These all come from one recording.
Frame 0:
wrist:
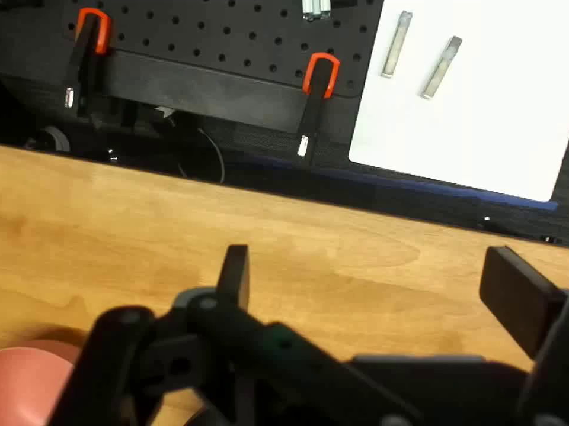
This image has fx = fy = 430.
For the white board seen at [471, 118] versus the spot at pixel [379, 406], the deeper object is the white board seen at [471, 118].
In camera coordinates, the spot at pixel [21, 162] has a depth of 48 cm.
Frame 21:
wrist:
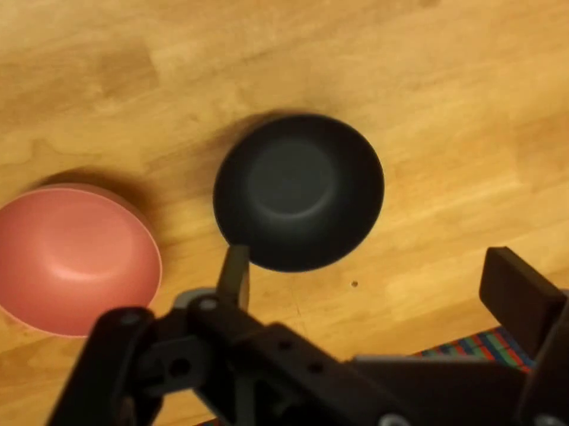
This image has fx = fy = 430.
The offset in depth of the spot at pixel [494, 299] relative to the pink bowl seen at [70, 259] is -34 cm.
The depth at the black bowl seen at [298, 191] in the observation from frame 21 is 49 cm.
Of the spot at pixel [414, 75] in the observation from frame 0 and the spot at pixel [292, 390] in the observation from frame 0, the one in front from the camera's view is the spot at pixel [292, 390] in the observation from frame 0.
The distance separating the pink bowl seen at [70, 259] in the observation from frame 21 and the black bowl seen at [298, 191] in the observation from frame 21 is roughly 27 cm.
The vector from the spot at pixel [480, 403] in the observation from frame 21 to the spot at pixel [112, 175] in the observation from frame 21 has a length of 45 cm.
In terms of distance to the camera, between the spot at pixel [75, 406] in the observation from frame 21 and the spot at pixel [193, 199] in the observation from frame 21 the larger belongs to the spot at pixel [193, 199] in the observation from frame 21.
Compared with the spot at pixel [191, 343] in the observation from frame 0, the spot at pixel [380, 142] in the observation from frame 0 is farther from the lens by 33 cm.
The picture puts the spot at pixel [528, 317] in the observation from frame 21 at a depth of 13 cm.
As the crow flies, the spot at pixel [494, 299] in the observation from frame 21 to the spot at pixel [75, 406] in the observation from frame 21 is 13 cm.
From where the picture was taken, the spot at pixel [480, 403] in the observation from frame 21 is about 8 cm away.
